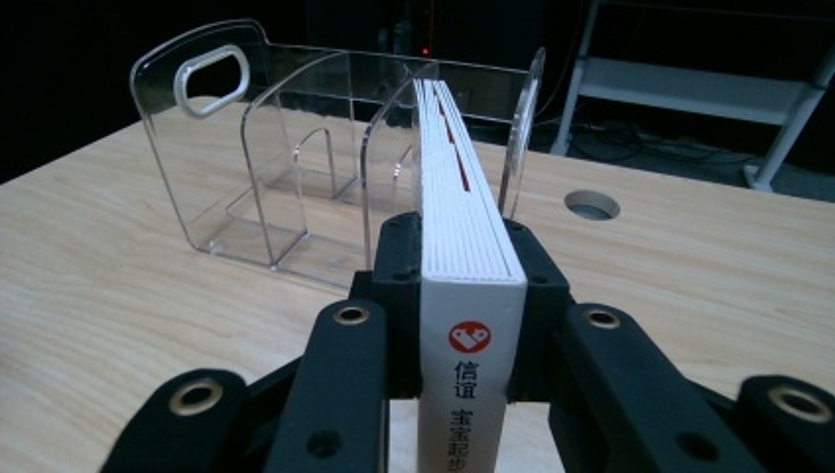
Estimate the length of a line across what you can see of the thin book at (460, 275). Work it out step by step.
True size ≈ 1.8 cm
Endpoints: (421, 276), (525, 275)
Size in the image = sqrt((525 - 421)^2 + (276 - 275)^2) = 104 px
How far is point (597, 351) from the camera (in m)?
0.06
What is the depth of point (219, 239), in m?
0.35
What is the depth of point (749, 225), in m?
0.37
